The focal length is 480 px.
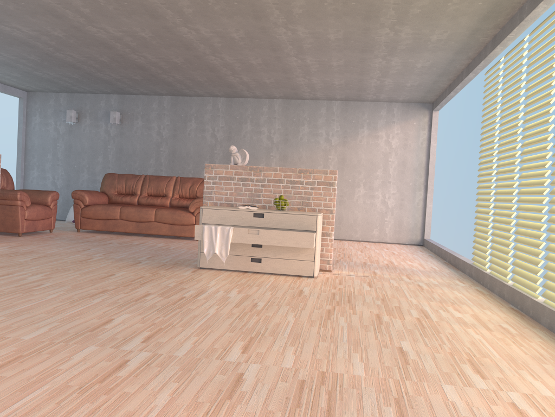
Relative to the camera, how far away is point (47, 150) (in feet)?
30.7

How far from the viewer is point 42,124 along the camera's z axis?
30.7 ft

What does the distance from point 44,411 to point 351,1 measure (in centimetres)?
380

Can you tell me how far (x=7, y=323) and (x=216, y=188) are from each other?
278 cm

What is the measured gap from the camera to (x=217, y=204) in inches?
202

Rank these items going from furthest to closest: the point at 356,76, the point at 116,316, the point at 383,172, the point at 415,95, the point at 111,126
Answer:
the point at 111,126
the point at 383,172
the point at 415,95
the point at 356,76
the point at 116,316

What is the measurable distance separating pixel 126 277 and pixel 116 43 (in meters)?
3.16

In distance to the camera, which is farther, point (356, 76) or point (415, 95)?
point (415, 95)

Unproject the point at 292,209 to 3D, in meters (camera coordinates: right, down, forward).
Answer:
(0.16, 0.01, 5.02)

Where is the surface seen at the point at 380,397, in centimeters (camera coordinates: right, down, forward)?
(41, 76, 192)

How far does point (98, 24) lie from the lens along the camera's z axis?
16.8 feet

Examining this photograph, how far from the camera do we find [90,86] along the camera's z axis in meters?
8.46

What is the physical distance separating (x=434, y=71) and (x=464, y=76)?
390 mm

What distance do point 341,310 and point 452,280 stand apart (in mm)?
2041

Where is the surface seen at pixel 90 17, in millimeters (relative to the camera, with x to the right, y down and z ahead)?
(-1913, -1952, 4925)

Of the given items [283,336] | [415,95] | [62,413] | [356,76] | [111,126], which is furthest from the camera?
[111,126]

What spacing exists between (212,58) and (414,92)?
326 cm

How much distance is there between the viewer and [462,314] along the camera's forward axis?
11.3ft

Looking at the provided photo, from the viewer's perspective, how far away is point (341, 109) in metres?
8.53

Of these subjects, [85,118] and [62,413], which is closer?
[62,413]

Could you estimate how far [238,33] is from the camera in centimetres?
518

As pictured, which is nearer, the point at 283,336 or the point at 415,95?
the point at 283,336

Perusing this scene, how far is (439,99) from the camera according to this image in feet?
25.1
